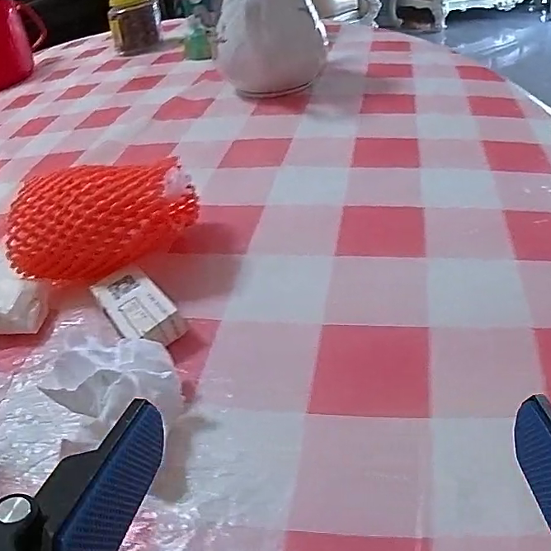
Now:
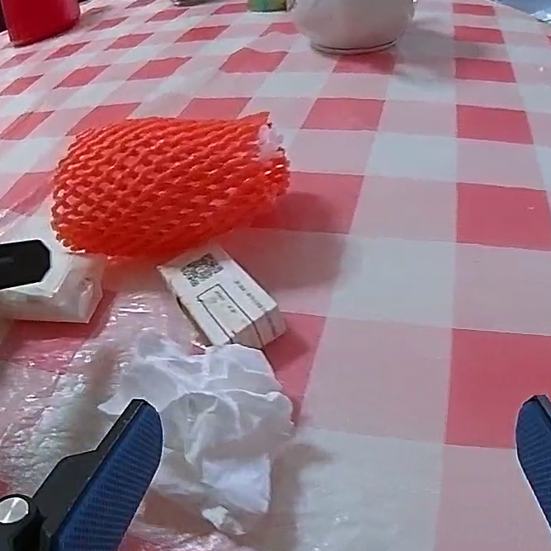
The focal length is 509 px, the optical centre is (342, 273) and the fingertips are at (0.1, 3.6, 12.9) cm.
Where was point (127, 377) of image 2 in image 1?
[57, 362]
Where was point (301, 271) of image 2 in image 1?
[204, 285]
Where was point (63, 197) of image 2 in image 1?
[14, 233]
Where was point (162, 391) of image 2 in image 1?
[84, 370]
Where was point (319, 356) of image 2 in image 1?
[213, 350]
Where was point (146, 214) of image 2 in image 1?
[78, 244]
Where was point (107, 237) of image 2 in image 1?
[50, 264]
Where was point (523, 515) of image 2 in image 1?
[373, 468]
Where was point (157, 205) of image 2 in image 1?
[87, 236]
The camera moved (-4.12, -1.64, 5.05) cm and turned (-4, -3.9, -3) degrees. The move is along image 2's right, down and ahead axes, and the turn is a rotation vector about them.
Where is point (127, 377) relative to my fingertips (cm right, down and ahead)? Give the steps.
Same point in image 1: (57, 362)
Lens distortion: noticeable, but triangulation still works here
With the camera's turn undone = (57, 362) rotated by (4, 3.9, 3) degrees = (100, 310)
Shift in y = 310 - 377 = -67 px
Pixels from centre = 310 - 273 = 37 px
Depth = (focal length * move down - pixels from centre * move ahead) / shift = (509 * (-1.64) - 37 * 5.05) / (-67) = (-834.76 - 186.85) / (-67) = -1021.61 / (-67) = 15.2 cm
Right of the camera: about -7.0 cm
Down from the camera: about 3.4 cm
From the fingertips = (right, down, depth) - fingertips = (-7.0, 3.4, 15.2) - (0.1, 3.6, 12.9) = (-7.1, -0.2, 2.3) cm
Between the fingers? no
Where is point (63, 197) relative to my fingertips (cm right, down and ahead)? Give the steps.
Same point in image 1: (14, 233)
Lens distortion: too large to triangulate
Estimated depth: about 23.2 cm
Right of the camera: about -14.4 cm
Down from the camera: about -3.9 cm
From the fingertips = (right, down, depth) - fingertips = (-14.4, -3.9, 23.2) - (0.1, 3.6, 12.9) = (-14.5, -7.5, 10.3) cm
Between the fingers? no
